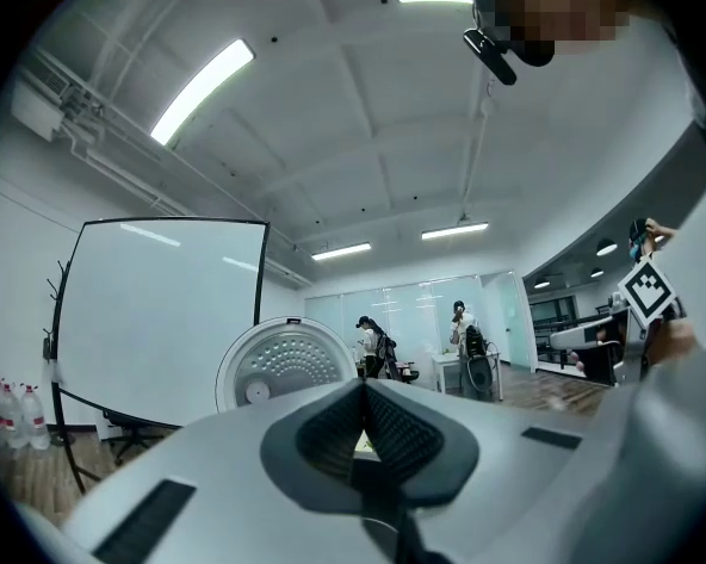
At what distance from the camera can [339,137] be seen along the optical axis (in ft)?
7.157

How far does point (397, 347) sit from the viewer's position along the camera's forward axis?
12.085ft

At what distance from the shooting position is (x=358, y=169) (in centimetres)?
272.4

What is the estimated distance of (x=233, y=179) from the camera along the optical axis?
2.579 m

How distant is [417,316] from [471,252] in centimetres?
205.1

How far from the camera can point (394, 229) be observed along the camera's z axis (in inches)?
160.53

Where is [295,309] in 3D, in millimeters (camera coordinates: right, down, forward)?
(-1513, 710, 4548)

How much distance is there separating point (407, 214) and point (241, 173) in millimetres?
3122

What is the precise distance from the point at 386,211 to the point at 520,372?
4.609 meters

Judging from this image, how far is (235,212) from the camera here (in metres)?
2.997

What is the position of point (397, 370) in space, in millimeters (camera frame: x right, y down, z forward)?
(692, 1377, 2560)

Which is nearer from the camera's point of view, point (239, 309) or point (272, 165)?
point (239, 309)

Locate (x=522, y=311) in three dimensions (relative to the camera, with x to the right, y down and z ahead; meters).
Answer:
(3.916, 0.649, 3.144)

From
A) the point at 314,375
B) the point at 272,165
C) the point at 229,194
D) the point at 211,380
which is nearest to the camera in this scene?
the point at 314,375

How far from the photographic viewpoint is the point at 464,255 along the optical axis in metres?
3.826

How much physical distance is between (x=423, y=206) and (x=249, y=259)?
3.516m

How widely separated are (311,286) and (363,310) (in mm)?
1627

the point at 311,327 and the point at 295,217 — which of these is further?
the point at 295,217

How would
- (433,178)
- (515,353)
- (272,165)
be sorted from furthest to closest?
(515,353), (433,178), (272,165)

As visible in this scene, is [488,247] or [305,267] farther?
[305,267]

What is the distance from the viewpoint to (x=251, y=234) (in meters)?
0.735

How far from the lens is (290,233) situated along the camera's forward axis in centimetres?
420.1

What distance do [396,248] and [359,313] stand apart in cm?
186.1
